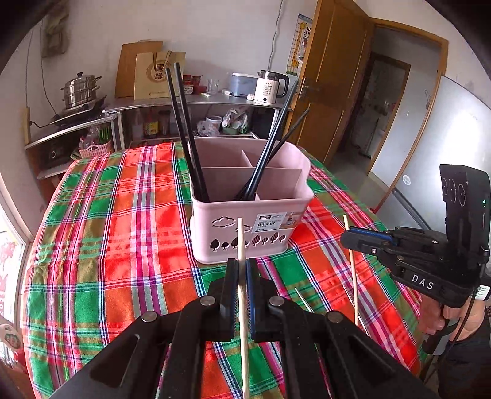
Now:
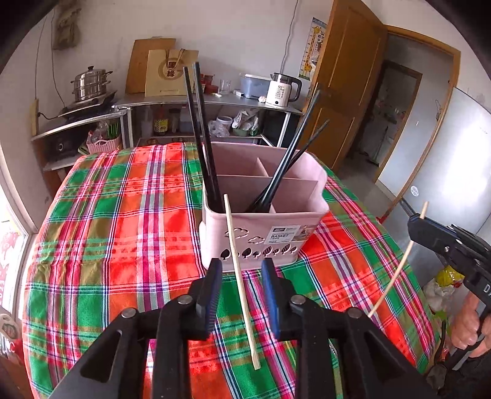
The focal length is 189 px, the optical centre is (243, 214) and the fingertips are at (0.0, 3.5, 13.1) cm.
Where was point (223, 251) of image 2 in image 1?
[212, 241]
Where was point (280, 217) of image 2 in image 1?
[265, 204]
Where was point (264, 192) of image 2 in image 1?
[249, 182]
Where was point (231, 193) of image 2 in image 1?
[217, 185]
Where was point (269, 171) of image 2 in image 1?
[253, 162]
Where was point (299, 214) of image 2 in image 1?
[283, 201]
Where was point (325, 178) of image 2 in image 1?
[309, 167]
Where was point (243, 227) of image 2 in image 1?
[229, 216]
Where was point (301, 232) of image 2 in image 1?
[288, 219]
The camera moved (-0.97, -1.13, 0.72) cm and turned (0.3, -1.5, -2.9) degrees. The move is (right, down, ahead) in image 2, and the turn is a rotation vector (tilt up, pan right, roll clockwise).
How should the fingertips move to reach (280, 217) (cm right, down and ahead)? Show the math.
Match in image 1: (265, 204)
Lens distortion: small
Corrected for the turn = (265, 204) rotated by (-0.3, 1.5, 2.9) degrees = (270, 206)
Disparity in y = 206 - 217 = -11 px
Pixels from centre = 206 - 214 = -8 px
Depth = (focal length * move down - pixels from centre * move ahead) / disparity = (189 * (-1.13) - (-8) * 0.72) / (-11) = (-213.57 - (-5.76)) / (-11) = -207.81 / (-11) = 18.9 cm
Right of the camera = (x - centre x) * depth / focal length = (280 - 243) * 18.9 / 189 = 3.7 cm
Down from the camera = (y - centre y) * depth / focal length = (217 - 214) * 18.9 / 189 = 0.3 cm
Offset = (right, down, depth) - fingertips = (3.7, 0.3, 18.9) - (0.0, 3.5, 13.1) = (3.7, -3.2, 5.8) cm
Is that point where the fingertips would close? no
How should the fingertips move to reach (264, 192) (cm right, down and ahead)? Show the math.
Match in image 1: (249, 182)
Lens distortion: small
Corrected for the turn = (249, 182) rotated by (-0.3, 1.5, 2.9) degrees = (256, 183)
Disparity in y = 183 - 192 = -9 px, too small to triangulate
Depth ~ 21.5 cm
Right of the camera = (x - centre x) * depth / focal length = (264 - 243) * 21.5 / 189 = 2.4 cm
Down from the camera = (y - centre y) * depth / focal length = (192 - 214) * 21.5 / 189 = -2.5 cm
Offset = (right, down, depth) - fingertips = (2.4, -2.5, 21.5) - (0.0, 3.5, 13.1) = (2.4, -6.0, 8.4) cm
Is that point where the fingertips would close? no
